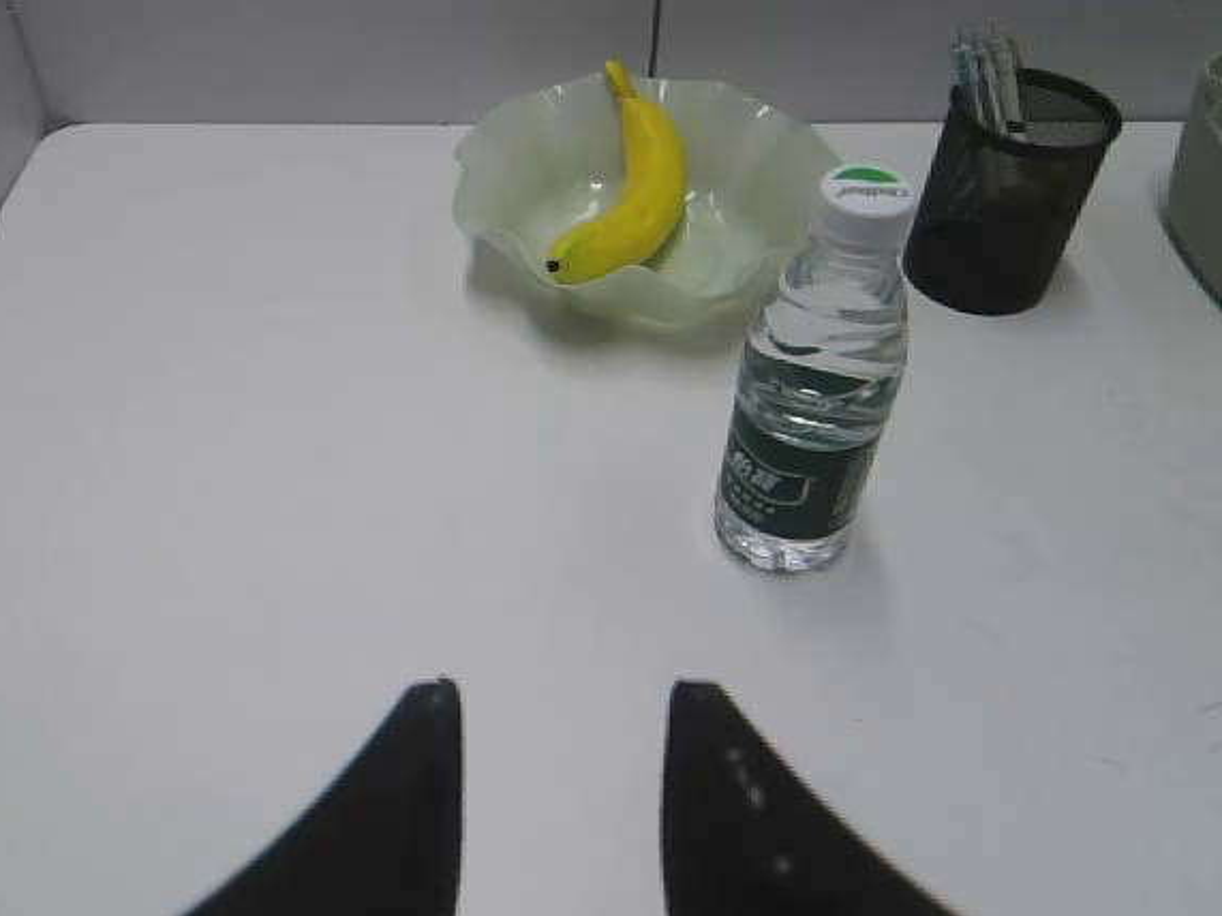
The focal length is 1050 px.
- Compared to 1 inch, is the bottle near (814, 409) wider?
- yes
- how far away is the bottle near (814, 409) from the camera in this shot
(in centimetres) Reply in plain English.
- The depth of the bottle near (814, 409) is 38.4 centimetres.
